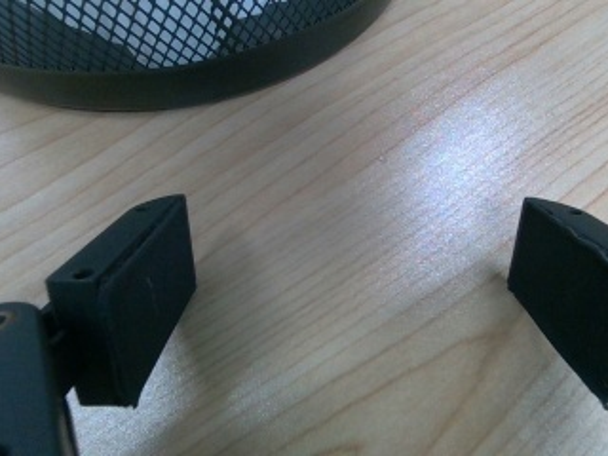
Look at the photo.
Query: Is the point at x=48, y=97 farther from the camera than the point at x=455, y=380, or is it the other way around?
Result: the point at x=48, y=97
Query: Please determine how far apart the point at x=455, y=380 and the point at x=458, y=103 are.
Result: 84 millimeters
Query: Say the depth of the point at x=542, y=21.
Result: 144 millimeters
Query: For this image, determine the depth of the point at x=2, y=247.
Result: 115 millimeters
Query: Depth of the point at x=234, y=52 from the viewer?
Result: 119 millimeters
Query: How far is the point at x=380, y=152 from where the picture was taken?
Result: 123 millimeters
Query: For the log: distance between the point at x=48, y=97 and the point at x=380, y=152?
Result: 102 millimeters
